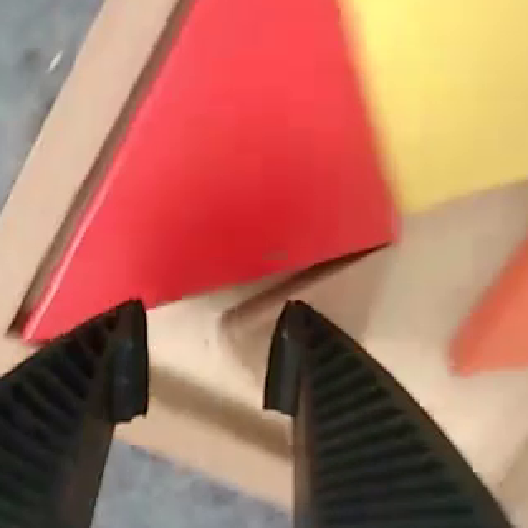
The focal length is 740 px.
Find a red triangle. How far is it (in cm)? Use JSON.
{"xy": [242, 177], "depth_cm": 12.3}
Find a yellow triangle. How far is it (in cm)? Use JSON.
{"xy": [518, 53], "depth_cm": 11.8}
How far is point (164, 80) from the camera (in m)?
0.118
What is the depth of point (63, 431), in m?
0.094
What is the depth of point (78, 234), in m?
0.125
